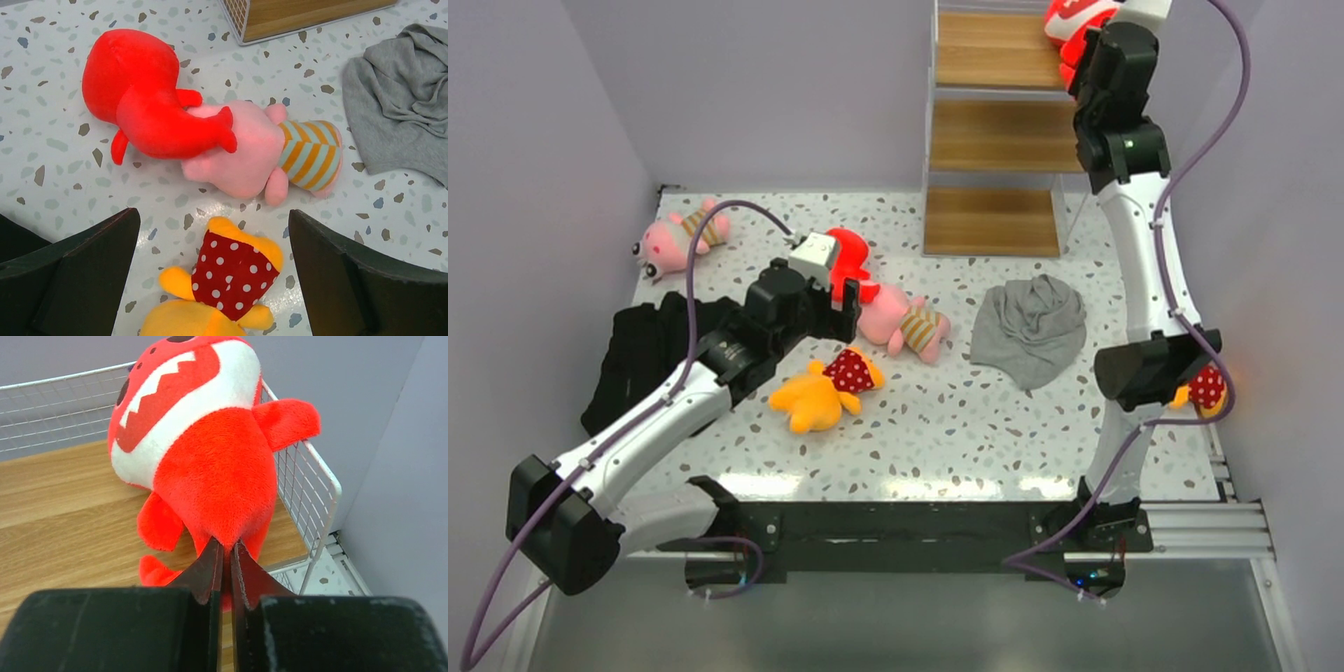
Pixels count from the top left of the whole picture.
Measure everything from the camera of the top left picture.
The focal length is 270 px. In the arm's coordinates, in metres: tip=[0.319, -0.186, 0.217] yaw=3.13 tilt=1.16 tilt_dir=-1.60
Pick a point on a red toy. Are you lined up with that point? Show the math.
Red toy: at (140, 105)
Spot straight below the gripper: (211, 237)
Error right in the picture ≈ -0.075 m
Error up in the picture ≈ 0.128 m
Picture right, in the arm's axes = (cos(yaw), sin(yaw)) = (cos(3.13), sin(3.13)) = (-1.000, 0.012)
Picture up, in the arm's axes = (-sin(yaw), cos(yaw)) = (-0.012, -1.000)
Move = error right · picture right + error up · picture up = -0.075 · (-1.000, 0.012) + 0.128 · (-0.012, -1.000) = (0.073, -0.129) m
New position = tip + move = (0.319, -0.186) + (0.073, -0.129) = (0.392, -0.315) m
Length of the move = √(0.073² + (-0.129)²) = 0.148 m
Lined up (within 0.02 m)? 0.148 ≥ 0.02, so no
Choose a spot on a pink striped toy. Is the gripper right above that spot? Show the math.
Pink striped toy: at (259, 149)
Spot straight below the gripper: (211, 237)
Error right in the picture ≈ 0.050 m
Error up in the picture ≈ 0.089 m
Picture right, in the arm's axes = (cos(yaw), sin(yaw)) = (cos(3.13), sin(3.13)) = (-1.000, 0.012)
Picture up, in the arm's axes = (-sin(yaw), cos(yaw)) = (-0.012, -1.000)
Move = error right · picture right + error up · picture up = 0.050 · (-1.000, 0.012) + 0.089 · (-0.012, -1.000) = (-0.051, -0.088) m
New position = tip + move = (0.319, -0.186) + (-0.051, -0.088) = (0.268, -0.274) m
Length of the move = √((-0.051)² + (-0.088)²) = 0.102 m
Lined up (within 0.02 m)? 0.102 ≥ 0.02, so no
